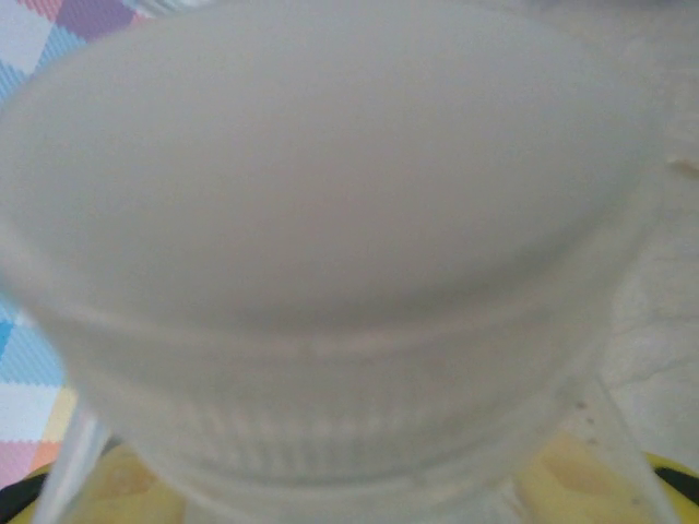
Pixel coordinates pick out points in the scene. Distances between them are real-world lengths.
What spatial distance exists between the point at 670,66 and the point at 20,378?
85.9 cm

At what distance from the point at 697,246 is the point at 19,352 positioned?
810mm

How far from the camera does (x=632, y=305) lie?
0.969 ft

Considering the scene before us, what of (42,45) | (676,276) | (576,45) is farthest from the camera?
(42,45)

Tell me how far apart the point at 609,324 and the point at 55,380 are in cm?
75.2

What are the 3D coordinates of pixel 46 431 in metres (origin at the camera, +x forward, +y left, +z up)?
(0.668, 0.469, -0.265)

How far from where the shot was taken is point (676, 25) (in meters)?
0.328

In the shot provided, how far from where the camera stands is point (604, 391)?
295 millimetres

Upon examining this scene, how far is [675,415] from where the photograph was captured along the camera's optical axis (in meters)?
0.263

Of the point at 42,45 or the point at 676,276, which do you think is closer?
the point at 676,276

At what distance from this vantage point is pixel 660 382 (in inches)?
10.73

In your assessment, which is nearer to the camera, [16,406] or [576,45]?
[576,45]

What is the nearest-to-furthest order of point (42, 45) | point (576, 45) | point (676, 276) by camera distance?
point (676, 276)
point (576, 45)
point (42, 45)

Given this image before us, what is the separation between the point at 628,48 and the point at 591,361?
0.258 meters

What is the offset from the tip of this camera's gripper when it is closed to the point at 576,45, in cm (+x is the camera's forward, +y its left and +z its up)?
(28.8, -20.6, 23.1)

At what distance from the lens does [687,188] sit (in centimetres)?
29.2

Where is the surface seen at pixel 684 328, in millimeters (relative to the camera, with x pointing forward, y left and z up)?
(272, -218, -41)

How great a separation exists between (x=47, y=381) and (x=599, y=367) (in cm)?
74.4

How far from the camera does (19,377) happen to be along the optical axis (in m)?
0.635

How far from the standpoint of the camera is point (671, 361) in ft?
0.891

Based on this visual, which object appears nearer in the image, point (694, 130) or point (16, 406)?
point (694, 130)

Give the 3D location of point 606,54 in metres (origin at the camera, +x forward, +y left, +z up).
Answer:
(0.360, -0.222, 0.178)

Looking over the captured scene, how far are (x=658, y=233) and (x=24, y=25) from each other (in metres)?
0.796

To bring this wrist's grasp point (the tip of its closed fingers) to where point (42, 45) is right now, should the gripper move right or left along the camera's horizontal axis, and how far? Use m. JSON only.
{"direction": "left", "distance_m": 0.437}

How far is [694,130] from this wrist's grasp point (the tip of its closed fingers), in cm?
34.5

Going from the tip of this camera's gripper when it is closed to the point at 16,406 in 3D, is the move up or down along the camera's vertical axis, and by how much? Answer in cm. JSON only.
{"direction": "down", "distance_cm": 18.0}

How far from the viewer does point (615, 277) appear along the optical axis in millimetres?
305
